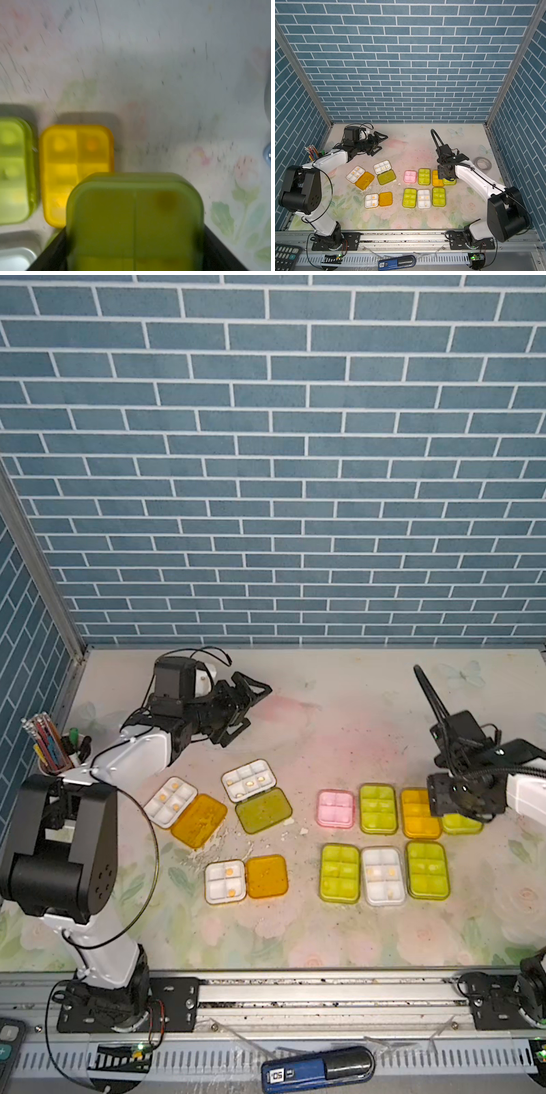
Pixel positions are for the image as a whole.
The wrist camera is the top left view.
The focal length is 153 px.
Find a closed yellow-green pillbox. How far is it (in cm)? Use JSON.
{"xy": [134, 218], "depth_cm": 7.1}
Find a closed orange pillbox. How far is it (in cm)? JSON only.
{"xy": [61, 169], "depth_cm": 14.9}
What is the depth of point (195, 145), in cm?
18.7
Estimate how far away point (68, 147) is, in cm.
14.9
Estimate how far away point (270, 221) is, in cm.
20.9
